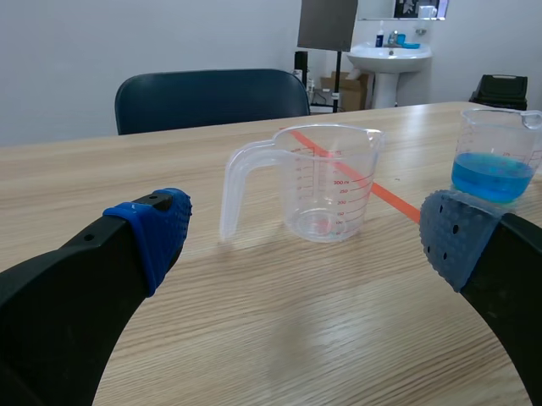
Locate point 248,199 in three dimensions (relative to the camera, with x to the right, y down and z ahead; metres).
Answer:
(-0.028, -0.011, 0.371)

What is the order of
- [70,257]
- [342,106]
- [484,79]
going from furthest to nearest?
1. [342,106]
2. [484,79]
3. [70,257]

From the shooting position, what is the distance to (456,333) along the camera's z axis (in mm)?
211

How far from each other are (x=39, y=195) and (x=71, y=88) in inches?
45.30

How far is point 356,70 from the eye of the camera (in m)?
2.191

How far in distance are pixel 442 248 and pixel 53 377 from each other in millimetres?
106

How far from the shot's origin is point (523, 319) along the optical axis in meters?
0.078

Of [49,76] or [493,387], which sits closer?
[493,387]

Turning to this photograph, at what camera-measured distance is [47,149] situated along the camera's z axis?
515 millimetres

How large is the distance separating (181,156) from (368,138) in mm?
294

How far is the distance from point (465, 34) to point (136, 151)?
234.8 centimetres

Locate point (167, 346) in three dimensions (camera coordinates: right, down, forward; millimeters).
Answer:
(-65, 84, 201)

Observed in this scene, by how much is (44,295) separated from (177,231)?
0.053 metres

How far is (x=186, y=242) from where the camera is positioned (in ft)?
0.976

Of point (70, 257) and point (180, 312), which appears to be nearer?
point (70, 257)

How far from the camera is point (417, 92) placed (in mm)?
2253

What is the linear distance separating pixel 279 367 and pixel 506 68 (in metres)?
2.700

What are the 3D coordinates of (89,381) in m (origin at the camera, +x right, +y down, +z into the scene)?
(-0.043, 0.040, 0.077)

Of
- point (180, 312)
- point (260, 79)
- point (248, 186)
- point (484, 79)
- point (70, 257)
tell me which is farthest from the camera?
point (484, 79)

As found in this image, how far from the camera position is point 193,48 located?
142.5 cm

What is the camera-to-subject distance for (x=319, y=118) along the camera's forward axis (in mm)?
681

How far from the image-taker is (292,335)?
20.9 centimetres

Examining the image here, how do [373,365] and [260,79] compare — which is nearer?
[373,365]
